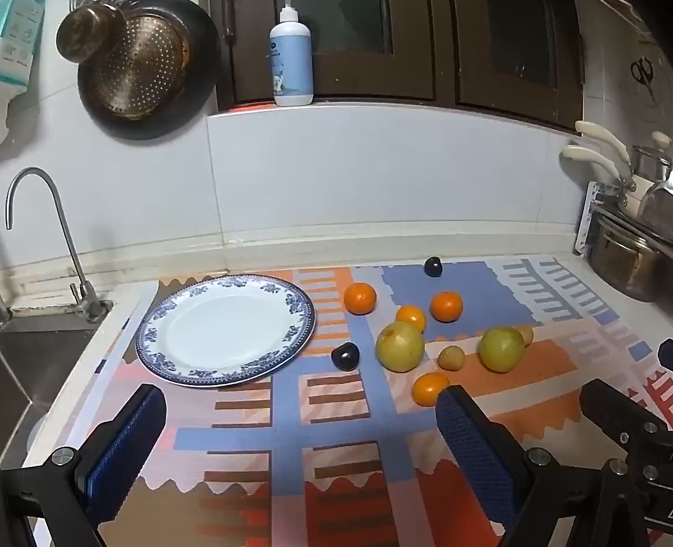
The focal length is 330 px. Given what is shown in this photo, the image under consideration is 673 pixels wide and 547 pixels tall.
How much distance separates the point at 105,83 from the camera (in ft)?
1.013

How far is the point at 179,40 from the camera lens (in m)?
0.305

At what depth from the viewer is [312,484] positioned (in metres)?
0.207

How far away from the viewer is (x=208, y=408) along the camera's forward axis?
266 mm

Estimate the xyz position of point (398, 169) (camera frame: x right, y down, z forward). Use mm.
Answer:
(98, -161, 484)

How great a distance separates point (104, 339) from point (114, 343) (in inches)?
0.95

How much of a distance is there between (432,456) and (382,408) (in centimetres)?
6.5

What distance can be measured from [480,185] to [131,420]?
571mm

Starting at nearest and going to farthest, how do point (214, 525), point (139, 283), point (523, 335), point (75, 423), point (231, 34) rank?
point (214, 525) < point (75, 423) < point (523, 335) < point (231, 34) < point (139, 283)

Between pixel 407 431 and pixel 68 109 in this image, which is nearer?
pixel 407 431

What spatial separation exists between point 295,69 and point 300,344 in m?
0.371

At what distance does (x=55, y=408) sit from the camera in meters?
0.236

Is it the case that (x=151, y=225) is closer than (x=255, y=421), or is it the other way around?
(x=255, y=421)

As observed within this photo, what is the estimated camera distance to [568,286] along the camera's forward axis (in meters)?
0.463

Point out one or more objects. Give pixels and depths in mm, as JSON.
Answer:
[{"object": "blue-rimmed white plate", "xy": [177, 356], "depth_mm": 321}, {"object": "patterned mat", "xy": [331, 466], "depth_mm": 221}, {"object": "soap bottle", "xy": [291, 60], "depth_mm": 390}]

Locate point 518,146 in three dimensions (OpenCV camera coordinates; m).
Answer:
(0.325, -0.225, 0.486)

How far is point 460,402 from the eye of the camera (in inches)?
3.56

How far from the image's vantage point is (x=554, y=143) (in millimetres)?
489
